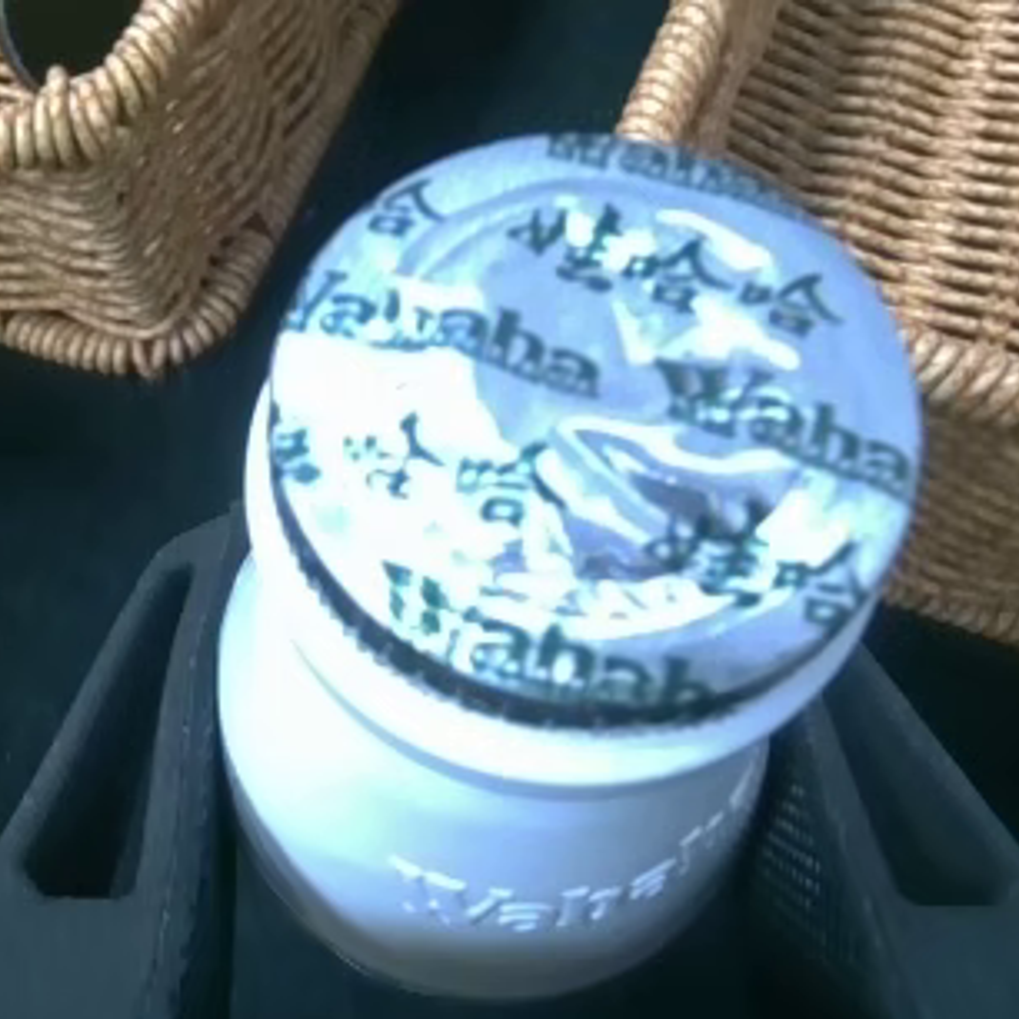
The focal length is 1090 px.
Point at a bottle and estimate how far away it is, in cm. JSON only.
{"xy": [584, 434], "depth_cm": 6.2}
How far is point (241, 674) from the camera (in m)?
0.089
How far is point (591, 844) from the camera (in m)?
0.077
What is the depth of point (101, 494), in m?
0.203
